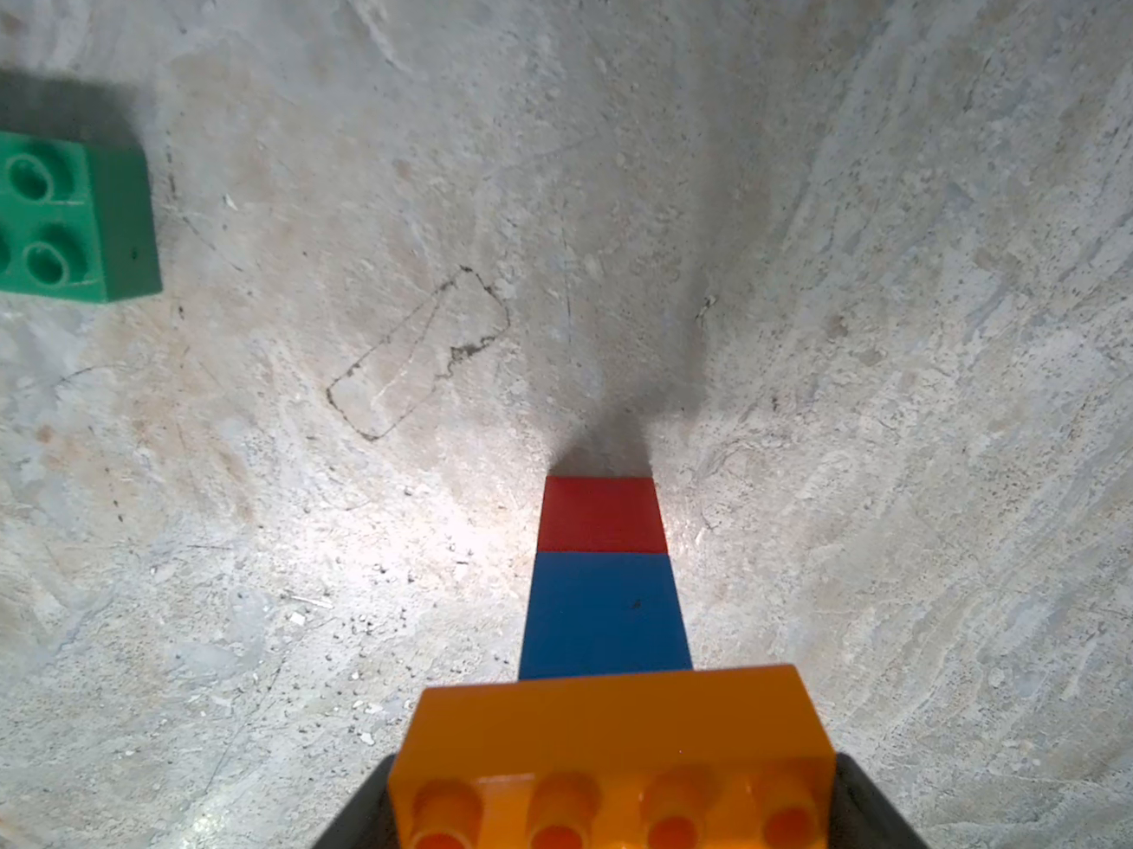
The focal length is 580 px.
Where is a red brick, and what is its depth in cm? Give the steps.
Location: (603, 517)
Endpoints: (541, 514), (660, 515)
Size in the image = sqrt((660 - 541)^2 + (515 - 514)^2) = 119 px
Physical size: about 3.2 cm
Depth = focal length * physical size / size in the image = 580 * 3.2 / 119 = 15.6 cm
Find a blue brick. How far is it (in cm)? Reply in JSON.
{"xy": [607, 613], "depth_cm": 12.6}
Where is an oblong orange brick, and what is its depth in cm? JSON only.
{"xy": [611, 832], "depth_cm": 8.3}
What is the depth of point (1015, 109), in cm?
14.7
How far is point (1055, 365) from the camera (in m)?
0.171
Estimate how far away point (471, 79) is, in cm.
13.9
